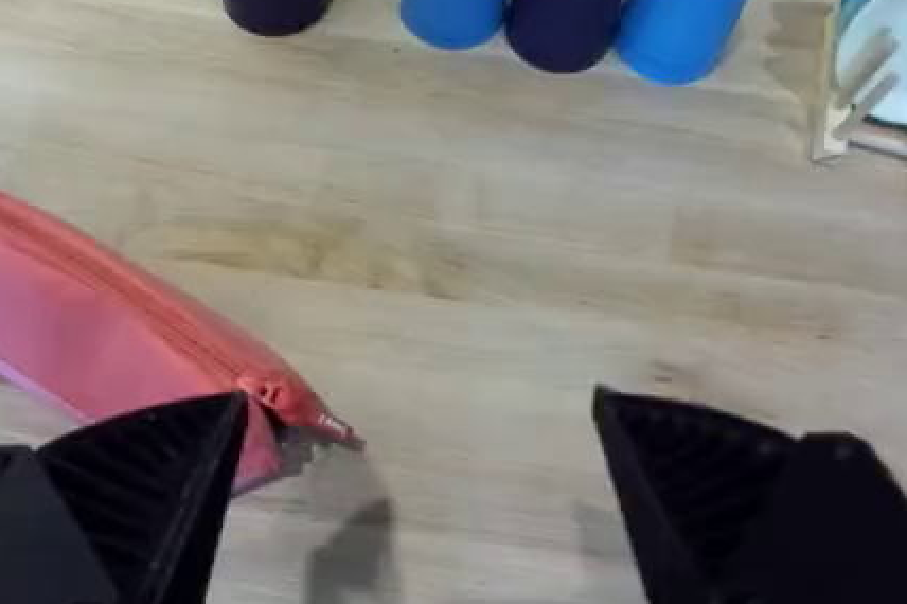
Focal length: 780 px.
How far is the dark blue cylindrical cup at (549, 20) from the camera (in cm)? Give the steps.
Actual size ~ 7.1 cm
Edges: (507, 20), (617, 20)
Size in pixels = 617 - 507 = 110 px
Distance from the camera = focal length * actual size / size in pixels = 780 * 7.1 / 110 = 50.3 cm
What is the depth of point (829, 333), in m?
0.47
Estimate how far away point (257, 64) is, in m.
0.52
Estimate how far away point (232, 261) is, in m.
0.47
